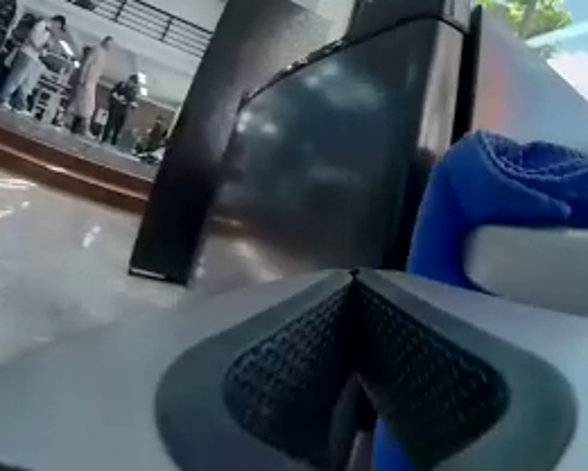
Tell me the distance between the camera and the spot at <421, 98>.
144 mm
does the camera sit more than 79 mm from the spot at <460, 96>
yes
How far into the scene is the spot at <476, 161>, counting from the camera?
112 mm
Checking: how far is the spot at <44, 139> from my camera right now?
2257 mm
